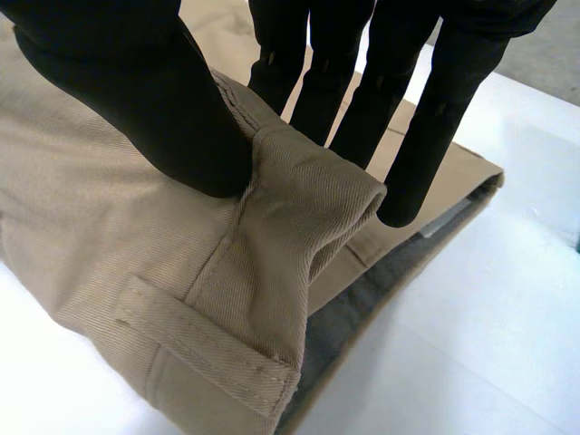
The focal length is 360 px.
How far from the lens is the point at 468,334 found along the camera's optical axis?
0.20m

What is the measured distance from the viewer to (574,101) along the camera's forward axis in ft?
1.76

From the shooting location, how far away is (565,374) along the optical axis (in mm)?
199

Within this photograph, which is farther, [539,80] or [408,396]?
[539,80]

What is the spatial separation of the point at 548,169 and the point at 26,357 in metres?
0.43

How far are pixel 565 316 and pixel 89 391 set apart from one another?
272mm

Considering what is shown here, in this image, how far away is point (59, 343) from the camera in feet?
0.55

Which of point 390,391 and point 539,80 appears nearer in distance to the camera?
point 390,391

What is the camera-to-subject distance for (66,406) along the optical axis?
153mm

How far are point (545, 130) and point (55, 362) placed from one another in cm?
51.0

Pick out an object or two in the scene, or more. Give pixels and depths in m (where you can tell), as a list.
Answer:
- table (507,300): 0.224 m
- tan twill garment (110,227)

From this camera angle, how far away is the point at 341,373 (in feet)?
0.59

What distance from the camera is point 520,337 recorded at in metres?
0.21

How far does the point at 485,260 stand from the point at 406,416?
124mm

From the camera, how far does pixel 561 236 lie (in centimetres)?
27.5

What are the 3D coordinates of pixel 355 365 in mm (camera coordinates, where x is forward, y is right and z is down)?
(183, 35, 78)

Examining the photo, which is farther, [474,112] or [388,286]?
[474,112]

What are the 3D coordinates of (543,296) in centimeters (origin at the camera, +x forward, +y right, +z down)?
(23.1, 16.8, 5.4)
